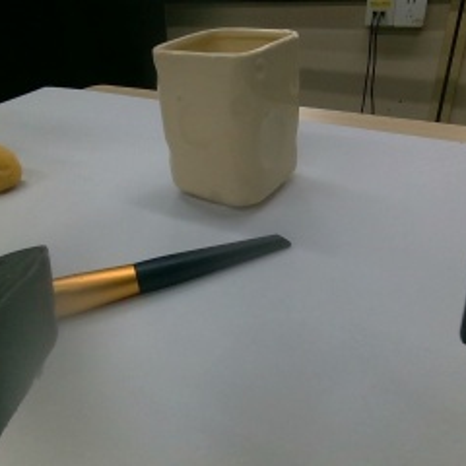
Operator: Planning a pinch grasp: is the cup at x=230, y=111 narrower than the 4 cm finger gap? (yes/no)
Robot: No.
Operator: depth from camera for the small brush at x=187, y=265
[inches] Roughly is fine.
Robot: Estimated at 10 in.
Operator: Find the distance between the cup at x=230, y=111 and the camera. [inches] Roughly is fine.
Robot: That's 10 in.
